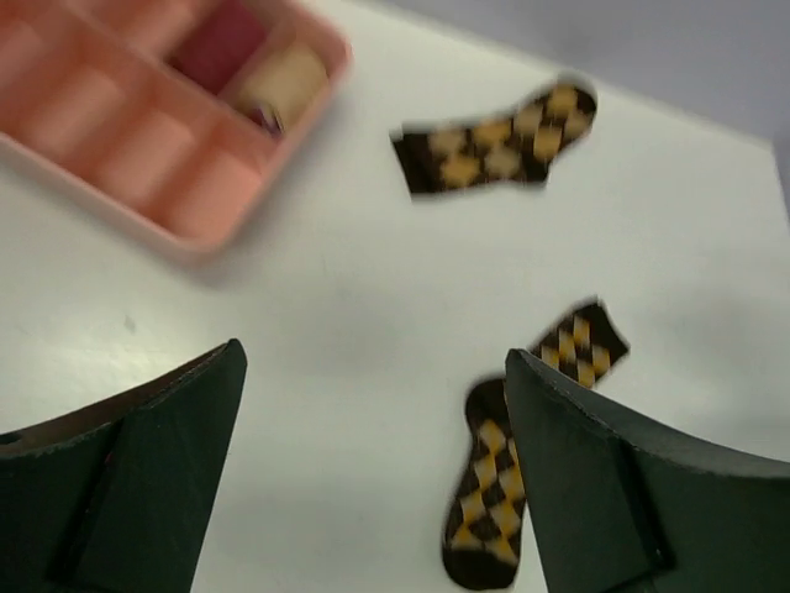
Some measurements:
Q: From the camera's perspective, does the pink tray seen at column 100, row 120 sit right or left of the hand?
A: left
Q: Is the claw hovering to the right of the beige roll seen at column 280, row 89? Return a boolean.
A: True
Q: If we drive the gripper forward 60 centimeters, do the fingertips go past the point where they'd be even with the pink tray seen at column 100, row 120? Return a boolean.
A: True
